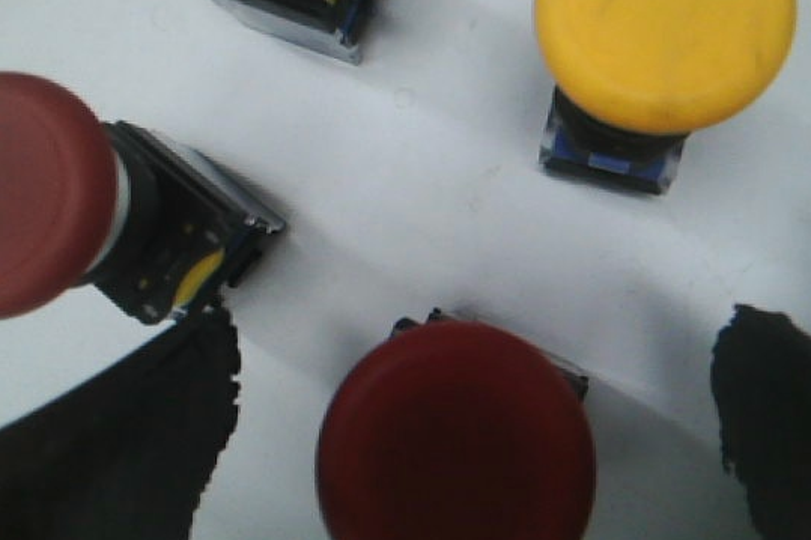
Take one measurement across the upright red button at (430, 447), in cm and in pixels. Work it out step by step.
True span ≈ 3.8 cm
Endpoints: (318, 447), (593, 447)
Apparent span = 593 - 318 = 275 px
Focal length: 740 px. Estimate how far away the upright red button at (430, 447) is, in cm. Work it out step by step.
Distance from the camera = focal length · true span / apparent span = 740 · 3.8 / 275 = 10.2 cm
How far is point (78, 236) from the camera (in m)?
0.11
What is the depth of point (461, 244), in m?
0.18
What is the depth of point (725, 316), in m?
0.17
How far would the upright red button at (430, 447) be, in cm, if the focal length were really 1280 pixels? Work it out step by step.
Distance from the camera = focal length · true span / apparent span = 1280 · 3.8 / 275 = 17.7 cm
